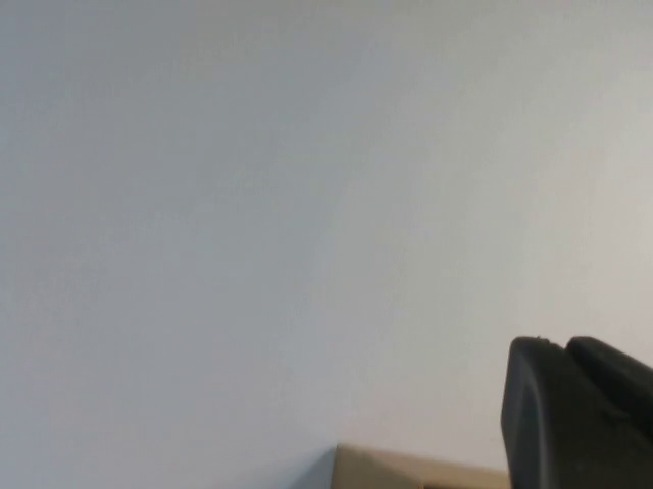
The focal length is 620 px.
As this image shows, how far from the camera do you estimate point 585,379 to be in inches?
3.88

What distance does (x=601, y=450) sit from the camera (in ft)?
0.26

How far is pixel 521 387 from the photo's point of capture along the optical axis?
0.11 meters

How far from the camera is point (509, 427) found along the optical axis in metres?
0.12

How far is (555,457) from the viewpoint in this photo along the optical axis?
7.9 cm

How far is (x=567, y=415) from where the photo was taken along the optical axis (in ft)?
0.29

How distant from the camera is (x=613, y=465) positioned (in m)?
0.08

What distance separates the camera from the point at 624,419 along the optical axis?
8.9cm
